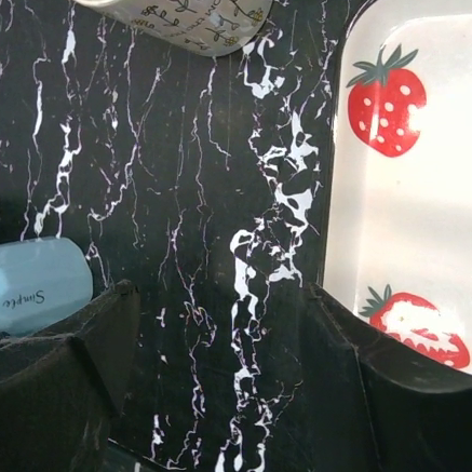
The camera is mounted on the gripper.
**Does moving the floral mug at <202, 11> rightward, as the camera sees it, eat into the gap between it and the blue mug at <11, 286>?**
no

**If the blue mug at <11, 286> is towed to the right on screen, is it being pulled toward the floral mug at <202, 11>?**
yes

**Cropping away the lower part of the picture bit by bit, which of the floral mug at <202, 11> or the blue mug at <11, 286> is the last to remain?**
the floral mug

